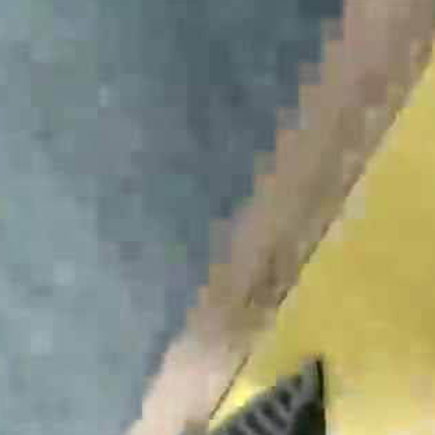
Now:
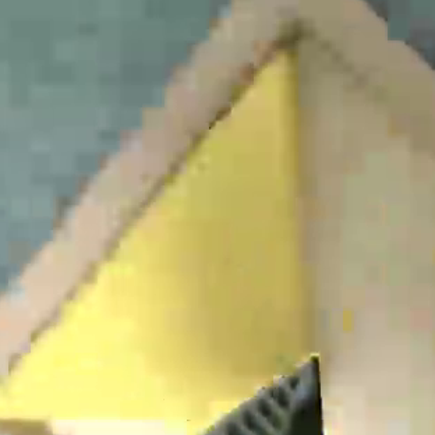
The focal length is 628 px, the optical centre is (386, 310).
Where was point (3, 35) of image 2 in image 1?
[154, 46]
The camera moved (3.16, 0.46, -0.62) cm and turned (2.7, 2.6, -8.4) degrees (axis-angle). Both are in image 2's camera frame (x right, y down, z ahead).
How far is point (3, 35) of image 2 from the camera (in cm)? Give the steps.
Match in image 1: (154, 46)
Lens distortion: small
With the camera's turn undone = (154, 46) rotated by (-2.7, -2.6, 8.4) degrees = (165, 43)
Shift in x = 165 − 3 = 162 px
Pixels from centre = 165 − 386 = -221 px
Depth = (focal length × move right − pixels from centre × move ahead) ÷ shift = (628 × 3.16 − (-221) × (-0.62)) ÷ 162 = (1984.48 − 137.02) ÷ 162 = 1847.46 ÷ 162 = 11.4 cm
